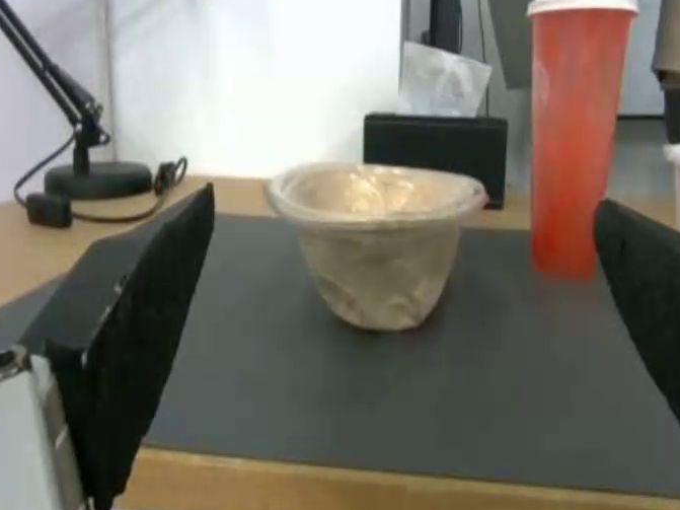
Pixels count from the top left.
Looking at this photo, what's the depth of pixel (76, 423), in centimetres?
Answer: Roughly 7.9 centimetres from the viewpoint.
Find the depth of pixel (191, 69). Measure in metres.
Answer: Approximately 0.891 metres.
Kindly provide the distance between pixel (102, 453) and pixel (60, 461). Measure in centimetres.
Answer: About 1.2 centimetres apart.
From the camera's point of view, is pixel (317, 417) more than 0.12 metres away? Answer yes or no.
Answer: Yes.
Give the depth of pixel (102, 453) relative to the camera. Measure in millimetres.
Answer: That's 85 millimetres.
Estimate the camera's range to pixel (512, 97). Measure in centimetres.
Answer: It's 268.9 centimetres away.
